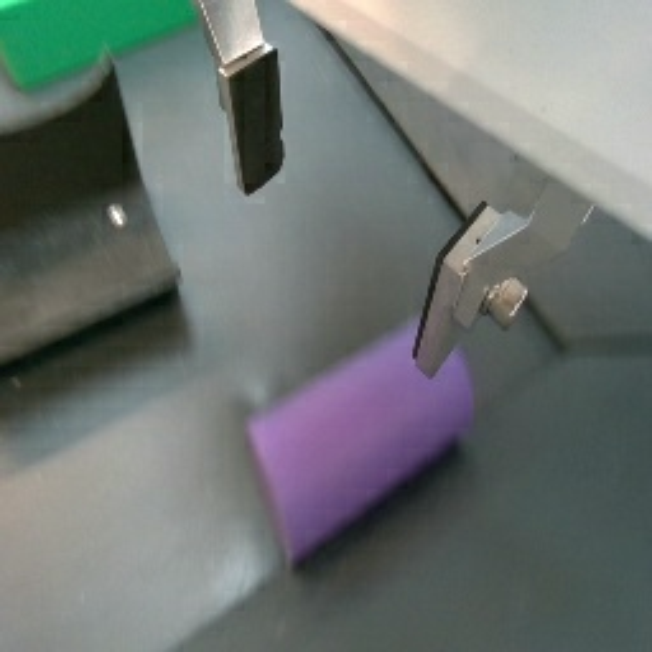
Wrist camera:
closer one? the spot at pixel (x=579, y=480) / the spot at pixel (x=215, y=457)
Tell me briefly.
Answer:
Looks like the spot at pixel (x=579, y=480).
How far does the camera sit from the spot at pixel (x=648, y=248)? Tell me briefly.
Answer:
Estimated at 22.6 cm.
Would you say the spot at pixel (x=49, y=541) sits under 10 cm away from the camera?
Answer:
no
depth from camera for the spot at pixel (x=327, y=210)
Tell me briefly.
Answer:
It's roughly 29.5 cm from the lens.
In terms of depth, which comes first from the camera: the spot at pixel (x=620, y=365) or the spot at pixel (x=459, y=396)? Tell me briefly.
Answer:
The nearer one is the spot at pixel (x=459, y=396).
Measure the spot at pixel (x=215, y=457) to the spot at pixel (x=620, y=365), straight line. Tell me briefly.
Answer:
It's about 22.2 cm.
